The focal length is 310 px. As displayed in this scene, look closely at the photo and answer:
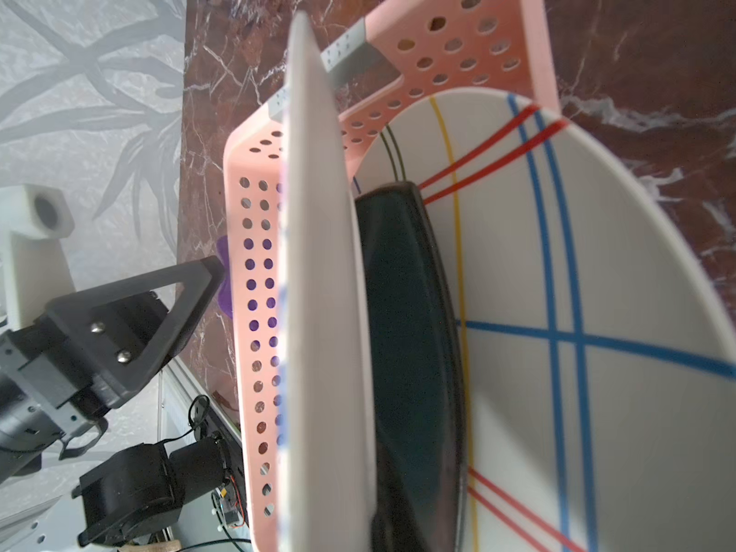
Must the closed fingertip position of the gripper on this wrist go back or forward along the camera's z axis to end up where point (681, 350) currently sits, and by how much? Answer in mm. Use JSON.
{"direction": "back", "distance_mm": 28}

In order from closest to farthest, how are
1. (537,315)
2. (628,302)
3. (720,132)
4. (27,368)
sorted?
(628,302)
(537,315)
(720,132)
(27,368)

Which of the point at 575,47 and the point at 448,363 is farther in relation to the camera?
the point at 575,47

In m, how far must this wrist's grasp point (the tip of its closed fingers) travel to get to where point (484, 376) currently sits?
0.053

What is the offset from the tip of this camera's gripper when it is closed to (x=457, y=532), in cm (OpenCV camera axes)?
(3.1, 3.3, 1.6)

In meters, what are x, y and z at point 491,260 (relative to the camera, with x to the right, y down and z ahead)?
(0.045, -0.005, 0.115)

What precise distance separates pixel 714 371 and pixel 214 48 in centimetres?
53.5

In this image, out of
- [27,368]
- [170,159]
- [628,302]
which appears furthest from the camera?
[170,159]

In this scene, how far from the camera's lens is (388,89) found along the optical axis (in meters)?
0.168

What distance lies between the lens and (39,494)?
534 mm

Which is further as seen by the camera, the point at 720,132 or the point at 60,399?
the point at 60,399

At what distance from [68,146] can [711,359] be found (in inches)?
27.15

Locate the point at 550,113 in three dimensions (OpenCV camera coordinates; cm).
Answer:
(4.9, -4.1, 8.6)

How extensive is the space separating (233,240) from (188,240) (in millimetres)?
341

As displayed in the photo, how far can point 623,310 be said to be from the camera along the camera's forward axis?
0.255ft

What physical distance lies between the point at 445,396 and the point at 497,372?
24 mm

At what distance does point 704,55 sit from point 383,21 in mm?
129

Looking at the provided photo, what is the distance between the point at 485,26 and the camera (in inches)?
5.08

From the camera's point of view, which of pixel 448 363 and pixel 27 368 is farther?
pixel 27 368

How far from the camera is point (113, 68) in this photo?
0.471 m

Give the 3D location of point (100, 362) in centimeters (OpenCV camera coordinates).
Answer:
(-15.2, 4.6, 16.8)

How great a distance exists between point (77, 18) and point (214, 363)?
50.9cm

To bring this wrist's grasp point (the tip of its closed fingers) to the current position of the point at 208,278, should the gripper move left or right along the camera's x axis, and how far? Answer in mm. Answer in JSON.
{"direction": "left", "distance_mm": 102}

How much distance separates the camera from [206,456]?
2.93 inches

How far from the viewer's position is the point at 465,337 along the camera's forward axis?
0.425 feet

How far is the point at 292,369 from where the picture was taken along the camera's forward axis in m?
0.060

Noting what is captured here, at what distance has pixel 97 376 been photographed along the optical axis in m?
0.170
